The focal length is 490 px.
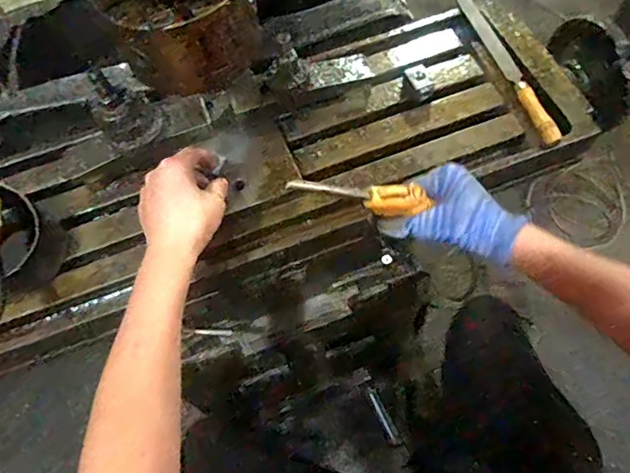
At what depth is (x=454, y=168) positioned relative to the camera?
1.486ft

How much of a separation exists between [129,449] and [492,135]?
0.453 m

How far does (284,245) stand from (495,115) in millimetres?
289

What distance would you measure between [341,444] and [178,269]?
0.366 m

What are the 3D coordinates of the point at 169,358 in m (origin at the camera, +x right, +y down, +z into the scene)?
(-0.103, 0.087, 0.351)

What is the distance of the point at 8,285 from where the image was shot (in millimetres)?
463

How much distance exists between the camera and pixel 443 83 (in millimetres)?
590

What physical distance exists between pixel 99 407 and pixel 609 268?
15.70 inches

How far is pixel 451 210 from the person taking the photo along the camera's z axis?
429mm

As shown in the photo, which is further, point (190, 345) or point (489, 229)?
point (190, 345)

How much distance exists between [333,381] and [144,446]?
14.76 inches

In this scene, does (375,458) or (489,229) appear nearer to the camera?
(489,229)

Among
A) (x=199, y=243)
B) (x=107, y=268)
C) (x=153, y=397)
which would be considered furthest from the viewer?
(x=107, y=268)

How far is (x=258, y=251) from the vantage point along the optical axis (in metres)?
0.530

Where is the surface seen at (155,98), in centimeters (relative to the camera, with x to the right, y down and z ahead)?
(-16.6, -14.4, 51.6)

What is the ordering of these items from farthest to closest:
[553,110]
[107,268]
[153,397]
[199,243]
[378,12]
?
[378,12]
[553,110]
[107,268]
[199,243]
[153,397]

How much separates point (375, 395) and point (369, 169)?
1.016 feet

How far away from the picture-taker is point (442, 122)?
0.566 meters

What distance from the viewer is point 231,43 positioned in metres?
0.523

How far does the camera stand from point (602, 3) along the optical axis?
202.3 cm

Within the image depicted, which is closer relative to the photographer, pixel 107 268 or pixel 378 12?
pixel 107 268

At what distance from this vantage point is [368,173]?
0.538 meters

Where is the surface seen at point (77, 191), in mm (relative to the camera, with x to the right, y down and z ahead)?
(-256, -48, 533)
